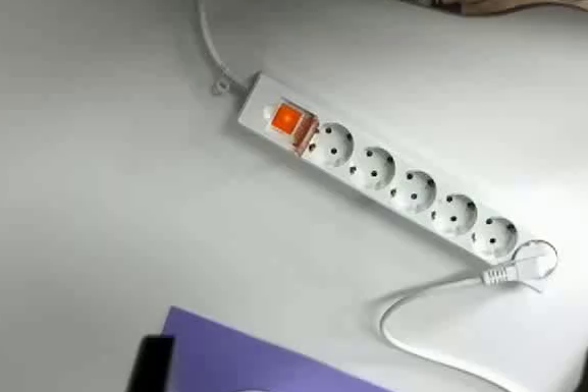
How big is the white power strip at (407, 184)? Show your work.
Physical size ≈ 28.3 cm
Opposite edges: (248, 96), (518, 246)
Apparent size = sqrt((518 - 248)^2 + (246 - 96)^2) = 309 px
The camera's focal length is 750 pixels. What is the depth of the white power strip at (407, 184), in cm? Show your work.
Distance from the camera = focal length * physical size / apparent size = 750 * 28.3 / 309 = 68.7 cm
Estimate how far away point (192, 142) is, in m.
0.707
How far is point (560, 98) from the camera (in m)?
0.650
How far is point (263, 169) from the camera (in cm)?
71.0
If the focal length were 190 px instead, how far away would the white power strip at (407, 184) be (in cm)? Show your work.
Distance from the camera = focal length * physical size / apparent size = 190 * 28.3 / 309 = 17.4 cm
